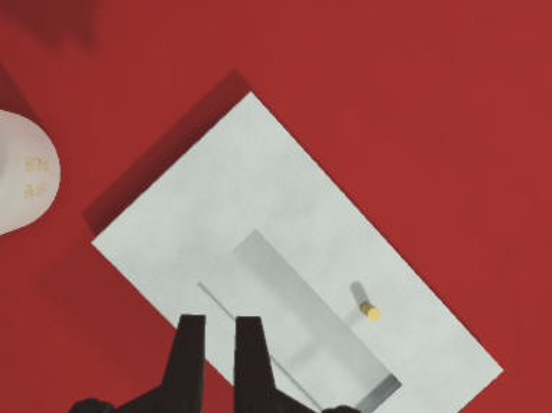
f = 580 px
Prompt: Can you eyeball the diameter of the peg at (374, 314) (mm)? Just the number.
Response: 6

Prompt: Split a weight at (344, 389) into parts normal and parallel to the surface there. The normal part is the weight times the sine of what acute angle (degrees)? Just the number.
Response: 90

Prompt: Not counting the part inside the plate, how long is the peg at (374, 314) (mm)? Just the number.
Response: 13

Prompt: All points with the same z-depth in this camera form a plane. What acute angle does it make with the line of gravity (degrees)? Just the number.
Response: 81

